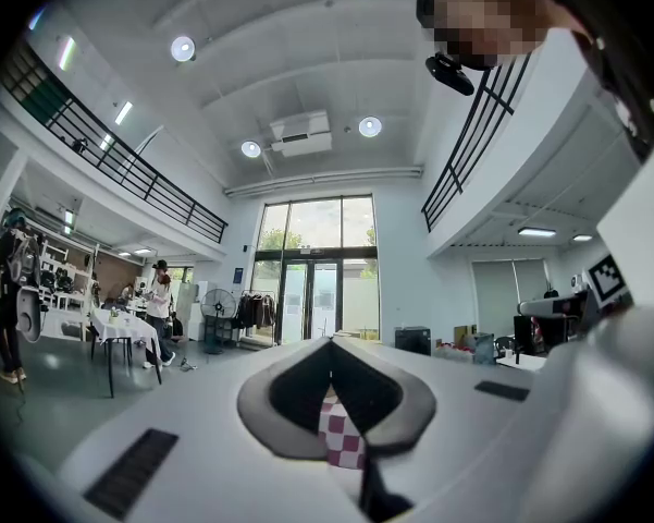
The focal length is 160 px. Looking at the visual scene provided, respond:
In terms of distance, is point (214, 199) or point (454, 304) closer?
point (454, 304)

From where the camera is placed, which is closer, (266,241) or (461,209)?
(461,209)

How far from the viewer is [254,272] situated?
4.546 metres

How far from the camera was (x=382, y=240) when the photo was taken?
388.9 cm

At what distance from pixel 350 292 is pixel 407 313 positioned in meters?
1.386

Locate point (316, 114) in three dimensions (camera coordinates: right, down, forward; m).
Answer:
(-0.248, -3.293, 2.937)

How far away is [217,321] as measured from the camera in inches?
136.29

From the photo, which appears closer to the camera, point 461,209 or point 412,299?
point 461,209

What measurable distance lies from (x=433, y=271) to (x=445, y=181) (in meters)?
2.005

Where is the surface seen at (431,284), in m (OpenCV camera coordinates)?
(2.391, 0.550, 3.388)

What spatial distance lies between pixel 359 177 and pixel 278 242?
297.3cm

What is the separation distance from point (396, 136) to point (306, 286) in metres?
4.866

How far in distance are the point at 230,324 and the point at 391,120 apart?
6.809 metres

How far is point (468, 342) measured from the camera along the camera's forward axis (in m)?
2.680

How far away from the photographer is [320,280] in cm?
415.2

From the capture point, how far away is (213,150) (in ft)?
12.761

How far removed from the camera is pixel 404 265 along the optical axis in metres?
3.632

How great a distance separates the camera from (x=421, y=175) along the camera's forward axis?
3833 mm

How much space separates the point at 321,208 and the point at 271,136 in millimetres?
2673

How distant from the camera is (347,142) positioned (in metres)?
4.111

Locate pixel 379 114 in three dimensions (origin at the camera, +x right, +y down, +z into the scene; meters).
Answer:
(1.361, -3.805, 3.288)
